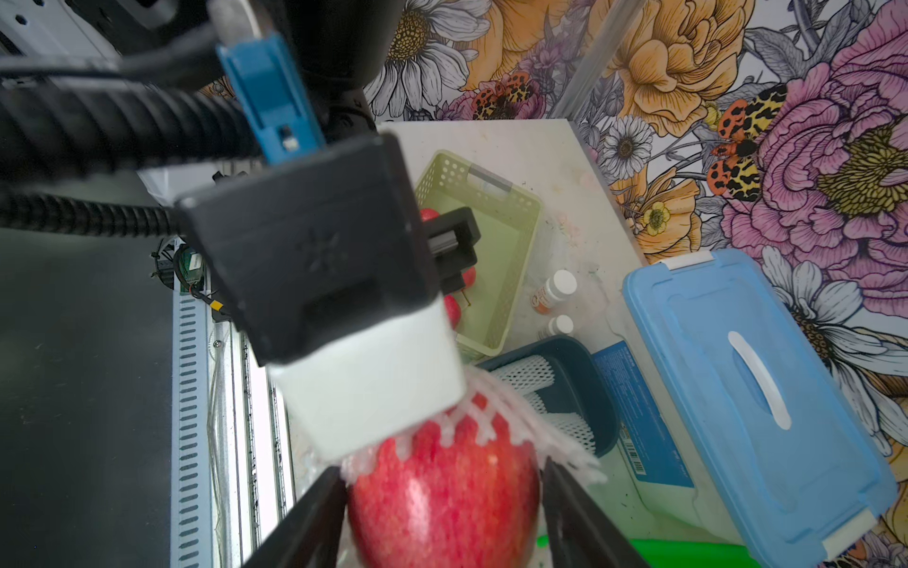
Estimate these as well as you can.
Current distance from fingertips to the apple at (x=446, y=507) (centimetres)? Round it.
2cm
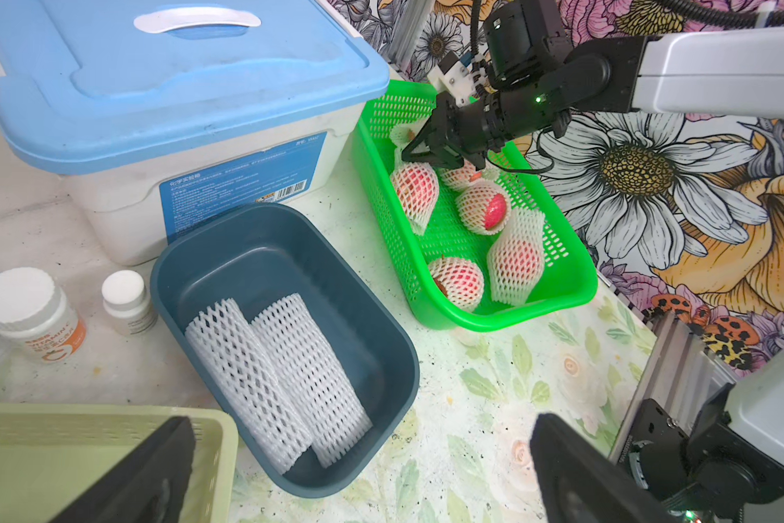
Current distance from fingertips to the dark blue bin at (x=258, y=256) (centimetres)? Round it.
34cm
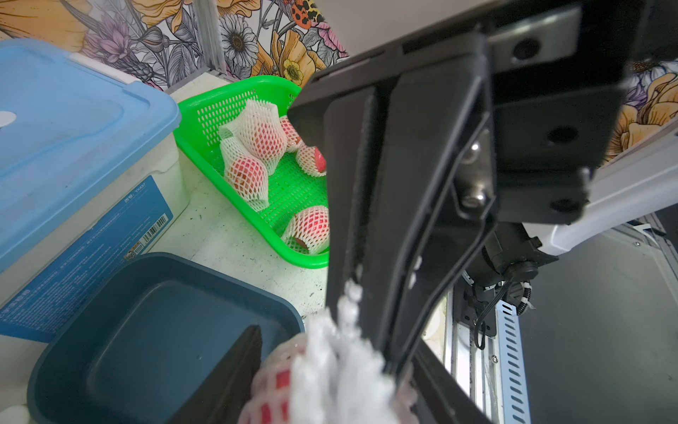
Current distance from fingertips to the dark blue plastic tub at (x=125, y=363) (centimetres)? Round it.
34cm
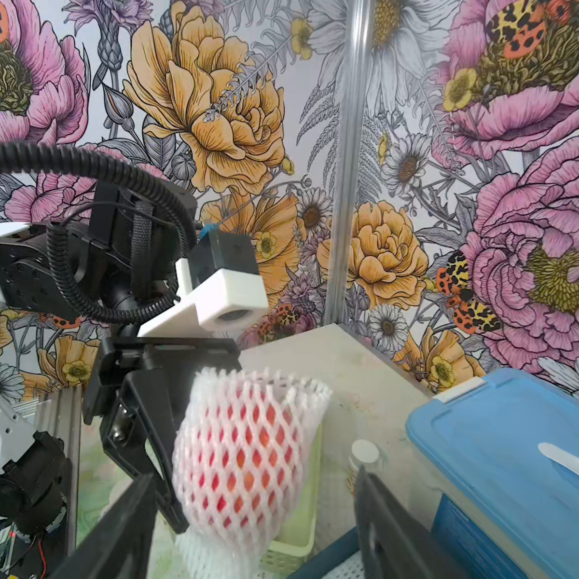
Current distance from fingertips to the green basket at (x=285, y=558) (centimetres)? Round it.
38cm
